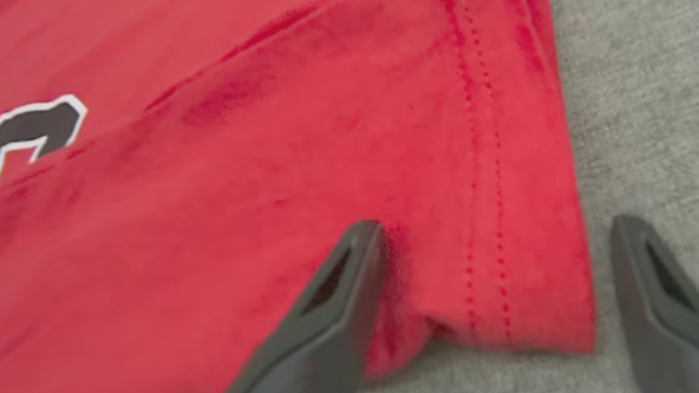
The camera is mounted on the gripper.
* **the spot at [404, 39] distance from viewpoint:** 4.9 inches
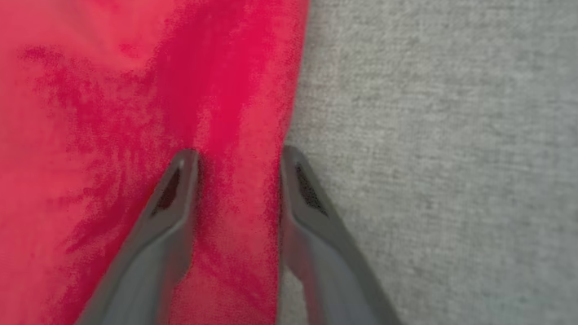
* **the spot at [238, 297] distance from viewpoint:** 3.7 inches
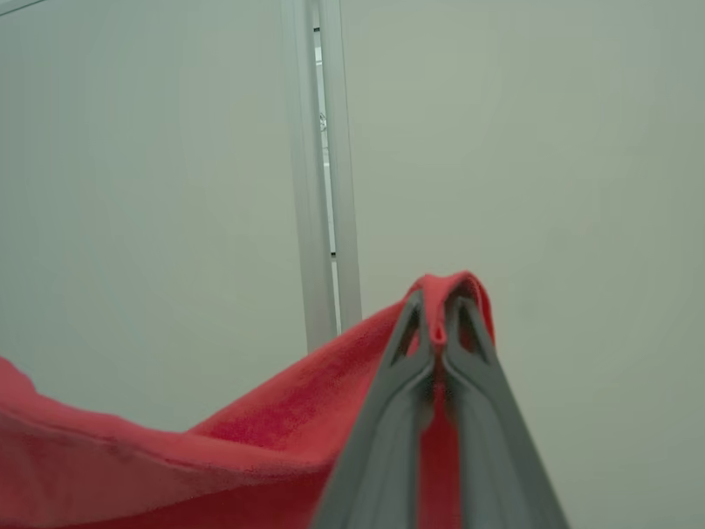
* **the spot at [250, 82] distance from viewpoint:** 24.8 inches
